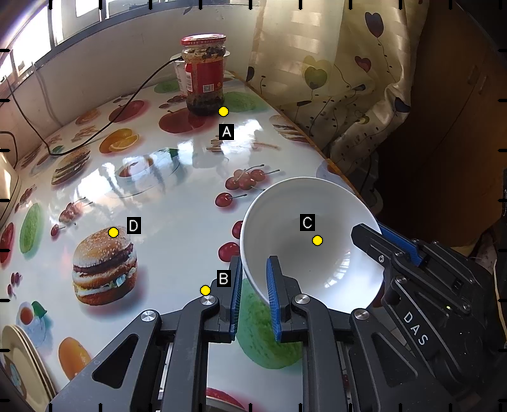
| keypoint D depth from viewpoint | 17.4 centimeters |
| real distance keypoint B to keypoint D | 12.2 centimeters |
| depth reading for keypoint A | 30.0 centimeters |
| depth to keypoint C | 15.7 centimeters |
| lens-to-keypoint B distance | 15.9 centimeters |
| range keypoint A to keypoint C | 26.4 centimeters |
